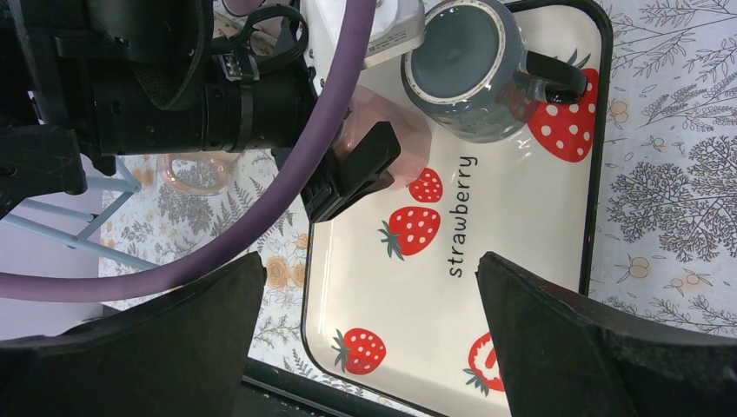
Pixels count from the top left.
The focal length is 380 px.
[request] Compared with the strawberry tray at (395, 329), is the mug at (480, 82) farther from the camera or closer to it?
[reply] closer
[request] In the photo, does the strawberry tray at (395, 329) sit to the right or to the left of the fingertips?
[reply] right
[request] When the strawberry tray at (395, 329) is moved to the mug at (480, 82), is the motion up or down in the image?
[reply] up
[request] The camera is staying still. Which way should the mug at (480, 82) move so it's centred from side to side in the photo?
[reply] left
